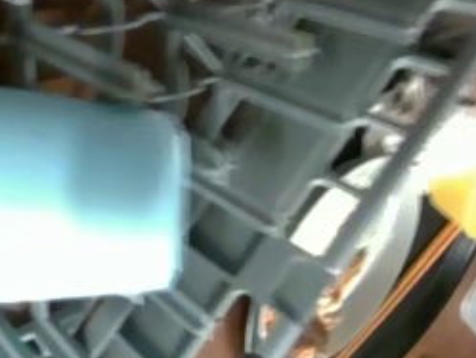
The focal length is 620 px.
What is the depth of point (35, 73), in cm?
25.2
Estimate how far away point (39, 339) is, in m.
0.305
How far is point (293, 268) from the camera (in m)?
0.308
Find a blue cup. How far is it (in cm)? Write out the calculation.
Location: (27, 196)
Edge pixels: (32, 90), (32, 301)
Size in pixels = 301 - 90 = 211 px
True size ~ 6.5 cm
Depth = focal length * true size / size in pixels = 620 * 6.5 / 211 = 19.1 cm
